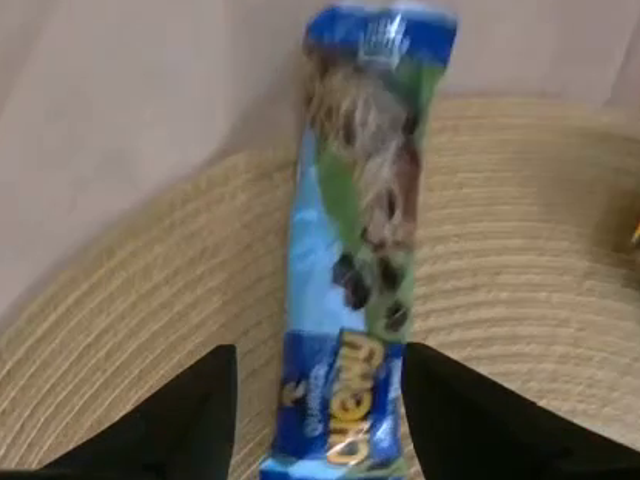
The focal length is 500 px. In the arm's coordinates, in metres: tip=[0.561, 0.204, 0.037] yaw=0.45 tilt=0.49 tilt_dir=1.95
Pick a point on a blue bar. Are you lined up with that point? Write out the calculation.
Blue bar: at (358, 292)
Where the gripper would land: (306, 361)
Gap right in the picture ≈ 0.014 m
Gap up in the picture ≈ 0.017 m
Picture right, in the arm's axes = (cos(yaw), sin(yaw)) = (cos(0.45), sin(0.45)) = (0.900, 0.435)
Picture up, in the arm's axes = (-sin(yaw), cos(yaw)) = (-0.435, 0.900)
Move = gap right * picture right + gap up * picture up = 0.014 * (0.900, 0.435) + 0.017 * (-0.435, 0.900) = (0.005, 0.021) m
New position = tip + move = (0.561, 0.204) + (0.005, 0.021) = (0.566, 0.225) m
Length of the move = sqrt(0.005^2 + 0.021^2) = 0.022 m
Lined up (within 0.02 m)? 0.022 >= 0.02, so no
